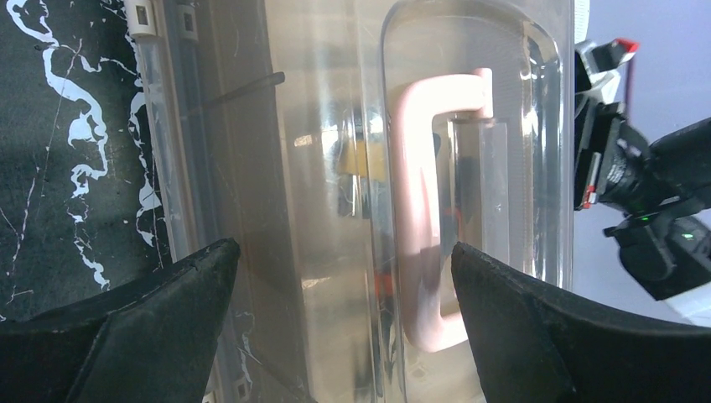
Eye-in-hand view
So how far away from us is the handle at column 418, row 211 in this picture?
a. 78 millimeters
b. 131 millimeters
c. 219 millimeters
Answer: b. 131 millimeters
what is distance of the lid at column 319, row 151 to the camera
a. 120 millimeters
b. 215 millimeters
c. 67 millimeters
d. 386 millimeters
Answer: a. 120 millimeters
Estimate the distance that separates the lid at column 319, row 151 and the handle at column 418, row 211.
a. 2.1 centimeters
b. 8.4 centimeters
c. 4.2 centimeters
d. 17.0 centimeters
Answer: c. 4.2 centimeters
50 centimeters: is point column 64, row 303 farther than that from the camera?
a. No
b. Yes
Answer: a. No
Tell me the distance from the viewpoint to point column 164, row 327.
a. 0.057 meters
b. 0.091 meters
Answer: b. 0.091 meters
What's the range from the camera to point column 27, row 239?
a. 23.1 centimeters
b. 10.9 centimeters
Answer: a. 23.1 centimeters
